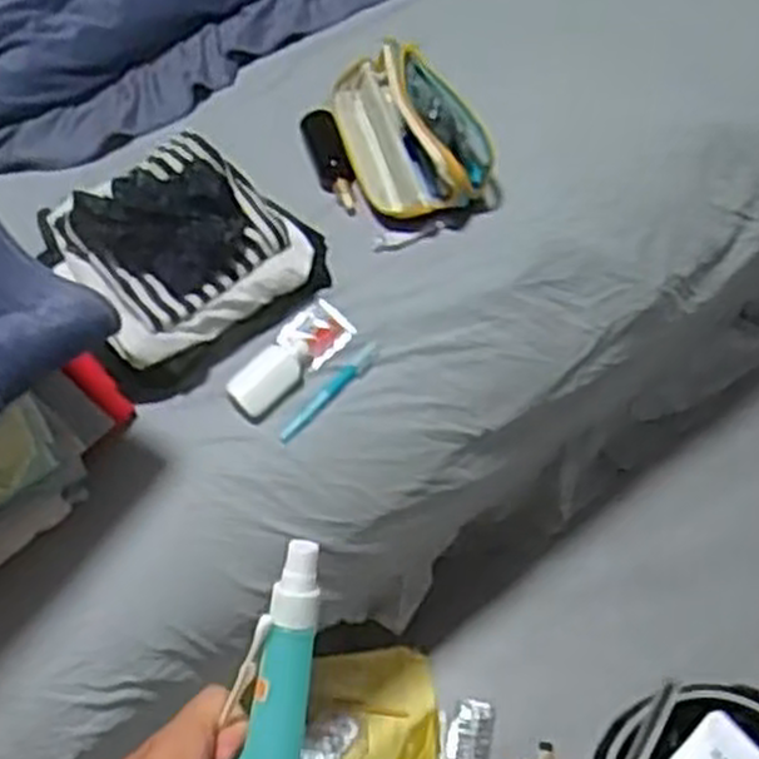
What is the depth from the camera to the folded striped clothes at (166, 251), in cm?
103.8
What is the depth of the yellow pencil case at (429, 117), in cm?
111.8
